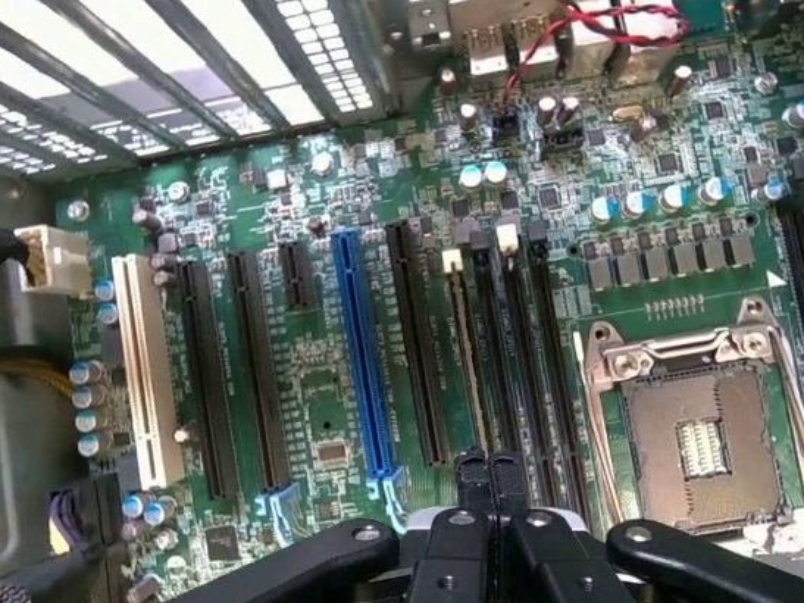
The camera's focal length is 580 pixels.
**Question:** Please work out how wide the empty processor socket @ [700, 444] is. In cm, please. Tell me briefly.
**Answer:** The empty processor socket @ [700, 444] measures 4.7 centimeters across.

**Question:** How far do you reckon the empty processor socket @ [700, 444] is from the ram @ [468, 356] (cm)? Tell me briefly.
**Answer:** The estimated distance from the ram @ [468, 356] to the empty processor socket @ [700, 444] is 9.0 centimeters.

